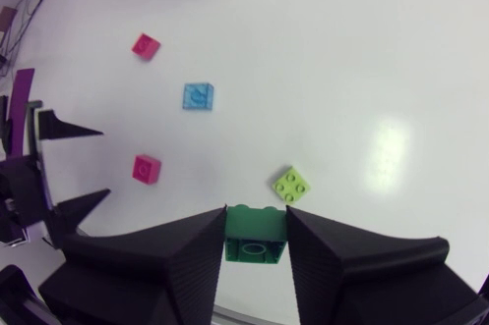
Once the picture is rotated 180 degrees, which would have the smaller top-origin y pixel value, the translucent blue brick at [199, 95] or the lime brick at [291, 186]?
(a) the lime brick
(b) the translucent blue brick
a
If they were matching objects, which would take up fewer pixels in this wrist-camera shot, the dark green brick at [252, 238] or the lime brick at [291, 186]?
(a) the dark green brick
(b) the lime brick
b
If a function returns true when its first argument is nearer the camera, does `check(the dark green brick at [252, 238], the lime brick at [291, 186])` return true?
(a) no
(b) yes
b
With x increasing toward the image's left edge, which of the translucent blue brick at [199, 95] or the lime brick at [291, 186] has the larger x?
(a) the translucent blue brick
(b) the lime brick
a
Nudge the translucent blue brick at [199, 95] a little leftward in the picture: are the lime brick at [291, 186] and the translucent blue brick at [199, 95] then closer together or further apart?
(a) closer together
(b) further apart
b
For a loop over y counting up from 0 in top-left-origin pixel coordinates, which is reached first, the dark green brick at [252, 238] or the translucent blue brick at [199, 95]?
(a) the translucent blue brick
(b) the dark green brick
a
